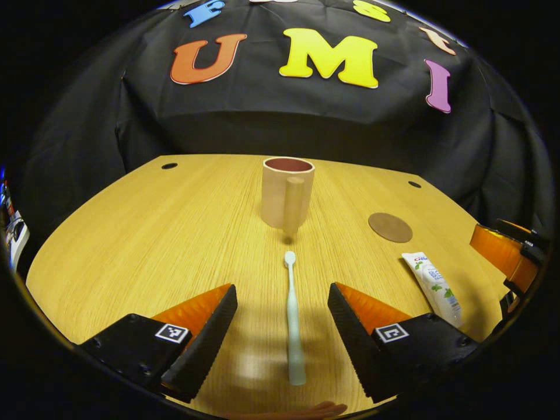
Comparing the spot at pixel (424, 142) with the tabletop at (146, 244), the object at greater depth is the spot at pixel (424, 142).
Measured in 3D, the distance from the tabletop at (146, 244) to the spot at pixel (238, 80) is 25 inches.
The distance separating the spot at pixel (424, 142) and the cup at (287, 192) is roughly 29 inches.
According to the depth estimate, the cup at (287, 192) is 8 inches from the camera.
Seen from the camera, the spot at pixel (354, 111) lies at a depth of 21 inches.
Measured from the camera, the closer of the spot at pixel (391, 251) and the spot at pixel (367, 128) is the spot at pixel (391, 251).
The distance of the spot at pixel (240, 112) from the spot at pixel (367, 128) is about 18 inches.
